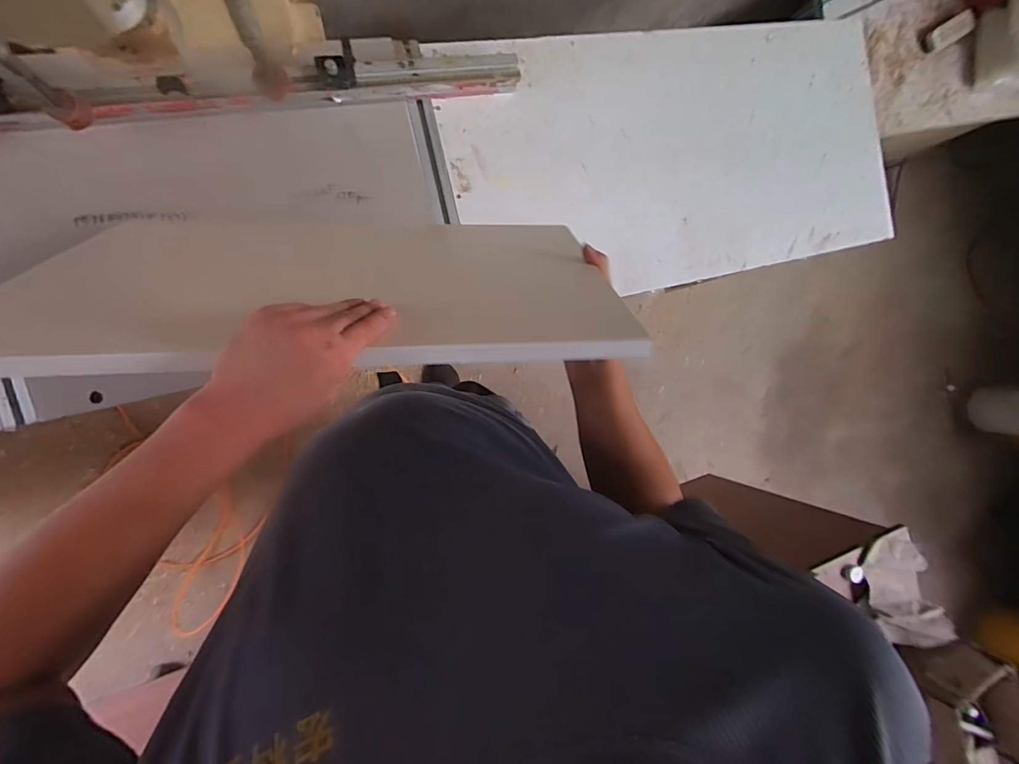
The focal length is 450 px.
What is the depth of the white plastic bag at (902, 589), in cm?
107.8
